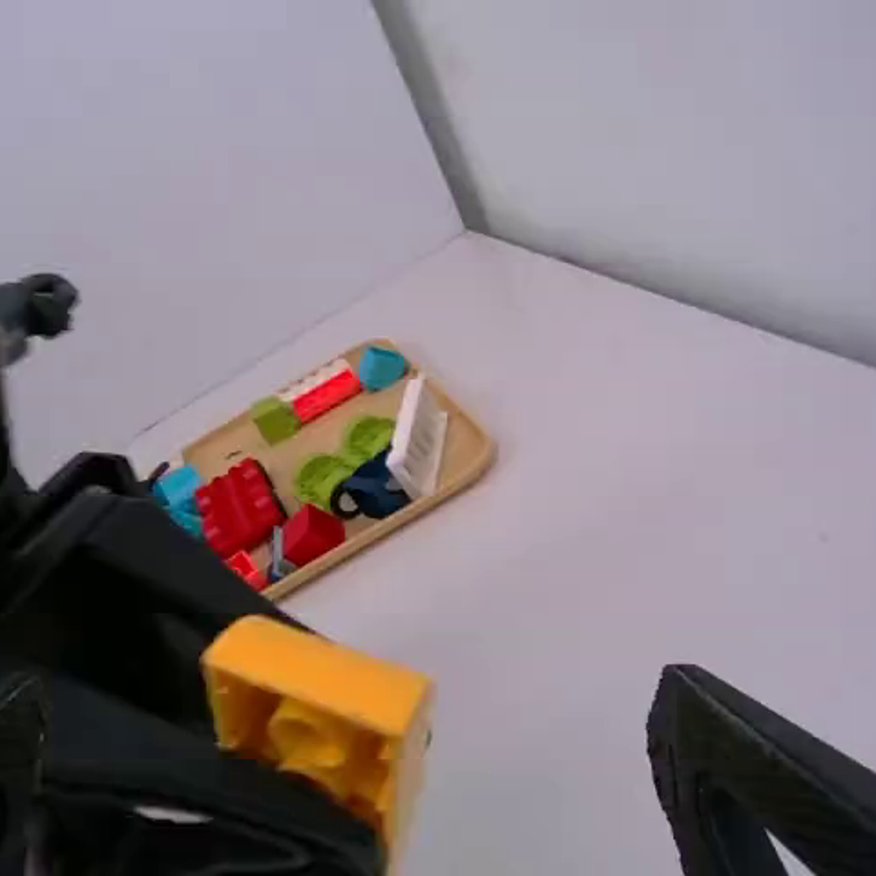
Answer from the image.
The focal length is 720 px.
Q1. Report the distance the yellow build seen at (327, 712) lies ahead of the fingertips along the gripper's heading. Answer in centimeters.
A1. around 1.1cm

